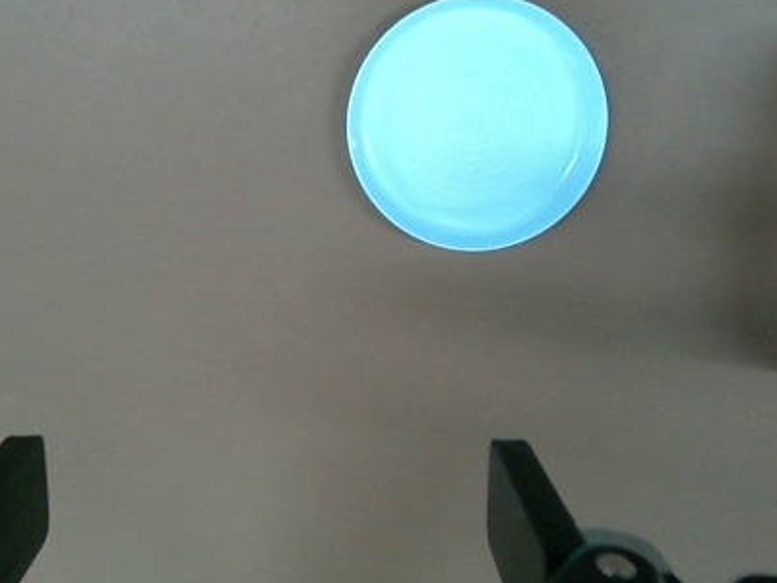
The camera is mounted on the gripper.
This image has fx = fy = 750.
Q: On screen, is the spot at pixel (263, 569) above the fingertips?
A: no
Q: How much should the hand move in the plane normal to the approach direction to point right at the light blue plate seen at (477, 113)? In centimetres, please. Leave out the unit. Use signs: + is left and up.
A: [-13.0, 9.0]
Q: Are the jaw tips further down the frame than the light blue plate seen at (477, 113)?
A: yes
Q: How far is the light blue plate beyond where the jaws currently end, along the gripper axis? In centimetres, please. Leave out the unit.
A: 39.7
